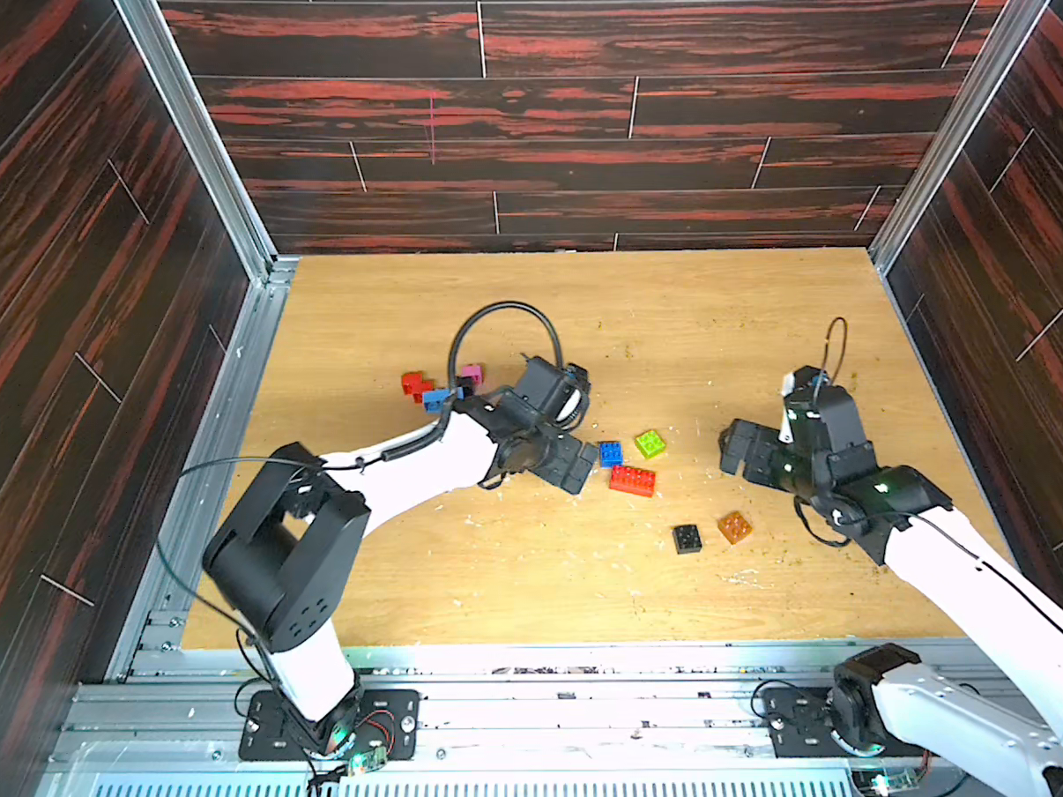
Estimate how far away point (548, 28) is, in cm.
89.0
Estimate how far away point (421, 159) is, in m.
1.06
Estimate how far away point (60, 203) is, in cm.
75.2
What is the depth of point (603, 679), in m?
0.81
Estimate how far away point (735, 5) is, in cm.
86.5
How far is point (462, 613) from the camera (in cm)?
83.9
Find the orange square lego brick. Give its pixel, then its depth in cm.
(732, 526), 89.0 cm
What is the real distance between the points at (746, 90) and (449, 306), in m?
0.61
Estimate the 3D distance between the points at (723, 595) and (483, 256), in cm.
72.0
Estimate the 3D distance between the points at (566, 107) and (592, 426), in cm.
49.6
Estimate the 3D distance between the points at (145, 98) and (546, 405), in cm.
73.0
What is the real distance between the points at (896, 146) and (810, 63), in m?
0.24
